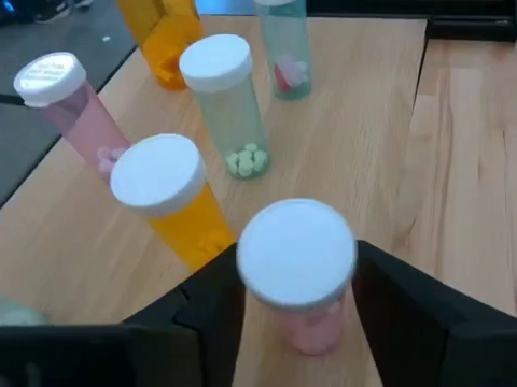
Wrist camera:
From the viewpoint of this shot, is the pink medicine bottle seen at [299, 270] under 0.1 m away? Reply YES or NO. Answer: YES
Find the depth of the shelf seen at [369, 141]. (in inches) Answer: 6.5 in
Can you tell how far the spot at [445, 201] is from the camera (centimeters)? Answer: 30.1 cm
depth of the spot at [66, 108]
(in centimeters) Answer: 14.7 cm
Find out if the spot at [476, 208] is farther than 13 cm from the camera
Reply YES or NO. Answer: YES
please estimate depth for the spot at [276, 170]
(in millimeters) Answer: 167 mm
